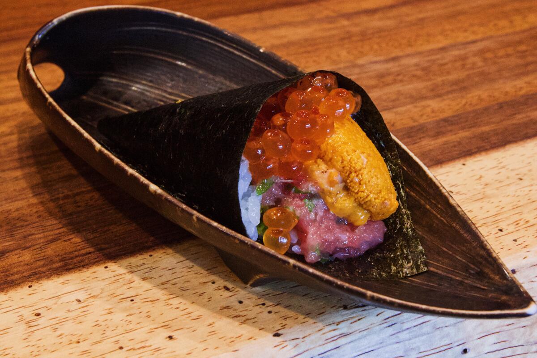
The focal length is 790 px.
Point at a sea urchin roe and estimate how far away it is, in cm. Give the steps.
Location: (360, 168)
Opposite edges: (334, 124), (389, 215)
Apparent span = √((389 − 334)² + (215 − 124)²) = 106 px
True span ≈ 2.7 cm
Depth = focal length × true span / apparent span = 790 × 2.7 / 106 = 20.1 cm
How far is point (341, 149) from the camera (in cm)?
19.9
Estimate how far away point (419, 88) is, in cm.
29.4
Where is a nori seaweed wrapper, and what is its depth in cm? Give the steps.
Location: (215, 154)
Opposite edges: (103, 119), (417, 237)
Apparent span = √((417 − 103)² + (237 − 119)²) = 335 px
True span ≈ 8.9 cm
Depth = focal length × true span / apparent span = 790 × 8.9 / 335 = 21.0 cm
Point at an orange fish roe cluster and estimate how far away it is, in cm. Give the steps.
Location: (296, 125)
Opposite edges: (251, 173), (336, 80)
Apparent span = √((336 − 251)² + (173 − 80)²) = 126 px
True span ≈ 3.2 cm
Depth = focal length × true span / apparent span = 790 × 3.2 / 126 = 20.1 cm
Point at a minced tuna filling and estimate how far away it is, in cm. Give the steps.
Location: (320, 224)
Opposite edges: (266, 191), (364, 251)
Apparent span = √((364 − 266)² + (251 − 191)²) = 115 px
True span ≈ 3.0 cm
Depth = focal length × true span / apparent span = 790 × 3.0 / 115 = 20.6 cm
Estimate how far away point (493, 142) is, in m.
0.259
